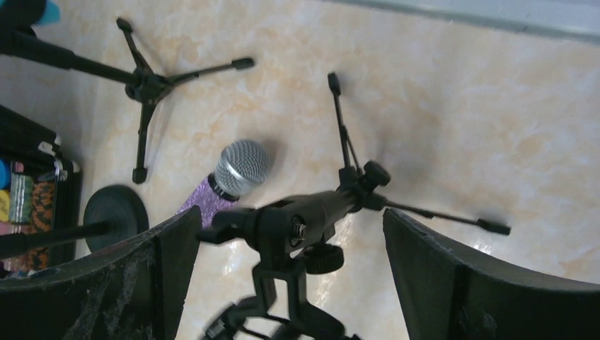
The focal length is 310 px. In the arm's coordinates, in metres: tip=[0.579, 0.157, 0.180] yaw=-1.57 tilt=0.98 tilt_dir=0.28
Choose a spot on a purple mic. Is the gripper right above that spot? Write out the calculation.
Purple mic: at (240, 173)
Where the gripper would land: (292, 214)
Gap right in the picture ≈ -0.096 m
Gap up in the picture ≈ 0.026 m
Picture right, in the arm's axes = (cos(yaw), sin(yaw)) = (cos(-1.57), sin(-1.57)) = (0.001, -1.000)
Picture up, in the arm's axes = (-sin(yaw), cos(yaw)) = (1.000, 0.001)
Move = gap right × picture right + gap up × picture up = -0.096 × (0.001, -1.000) + 0.026 × (1.000, 0.001) = (0.026, 0.096) m
New position = tip + move = (0.579, 0.157) + (0.026, 0.096) = (0.605, 0.253) m
Distance to move = √(0.026² + 0.096²) = 0.099 m
Lined up (within 0.02 m)? 0.099 ≥ 0.02, so no
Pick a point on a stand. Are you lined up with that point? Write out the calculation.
Stand: at (148, 86)
Where the gripper would land: (292, 214)
Gap right in the picture ≈ -0.219 m
Gap up in the picture ≈ 0.123 m
Picture right, in the arm's axes = (cos(yaw), sin(yaw)) = (cos(-1.57), sin(-1.57)) = (0.001, -1.000)
Picture up, in the arm's axes = (-sin(yaw), cos(yaw)) = (1.000, 0.001)
Move = gap right × picture right + gap up × picture up = -0.219 × (0.001, -1.000) + 0.123 × (1.000, 0.001) = (0.123, 0.219) m
New position = tip + move = (0.579, 0.157) + (0.123, 0.219) = (0.702, 0.376) m
Distance to move = √(0.123² + 0.219²) = 0.251 m
Lined up (within 0.02 m)? 0.251 ≥ 0.02, so no
